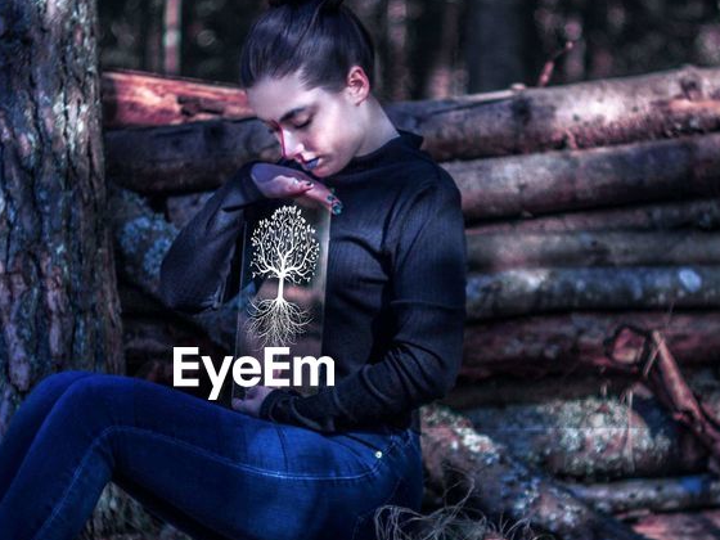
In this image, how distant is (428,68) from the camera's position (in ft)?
70.0

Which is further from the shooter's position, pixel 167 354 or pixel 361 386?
pixel 167 354

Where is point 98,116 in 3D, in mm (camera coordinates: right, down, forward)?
(-1059, -618, 5229)

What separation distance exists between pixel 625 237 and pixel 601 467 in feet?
3.93

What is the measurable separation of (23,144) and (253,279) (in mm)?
1421

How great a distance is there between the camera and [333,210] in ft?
12.9

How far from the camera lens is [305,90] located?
12.7 feet

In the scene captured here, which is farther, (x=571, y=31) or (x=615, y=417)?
(x=571, y=31)

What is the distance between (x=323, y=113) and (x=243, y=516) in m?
1.24

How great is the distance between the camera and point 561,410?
6.14m

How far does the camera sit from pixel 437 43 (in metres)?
21.4

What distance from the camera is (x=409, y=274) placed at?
3813 mm

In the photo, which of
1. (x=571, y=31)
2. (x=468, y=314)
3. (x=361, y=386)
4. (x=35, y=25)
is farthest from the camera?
(x=571, y=31)

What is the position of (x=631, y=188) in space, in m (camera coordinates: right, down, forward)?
(1.39, -0.41, 6.53)

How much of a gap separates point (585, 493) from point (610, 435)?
1.02 feet

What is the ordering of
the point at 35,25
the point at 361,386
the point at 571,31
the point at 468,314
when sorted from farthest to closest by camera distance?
the point at 571,31 > the point at 468,314 > the point at 35,25 > the point at 361,386

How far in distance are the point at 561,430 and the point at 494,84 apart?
7387 mm

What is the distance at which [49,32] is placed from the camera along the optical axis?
5.05 metres

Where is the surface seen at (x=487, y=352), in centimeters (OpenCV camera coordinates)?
(61, 40, 605)

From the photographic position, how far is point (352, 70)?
392 cm

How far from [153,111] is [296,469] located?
9.98 ft

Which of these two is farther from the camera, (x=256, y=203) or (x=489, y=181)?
(x=489, y=181)

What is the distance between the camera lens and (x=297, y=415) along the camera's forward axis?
384 centimetres
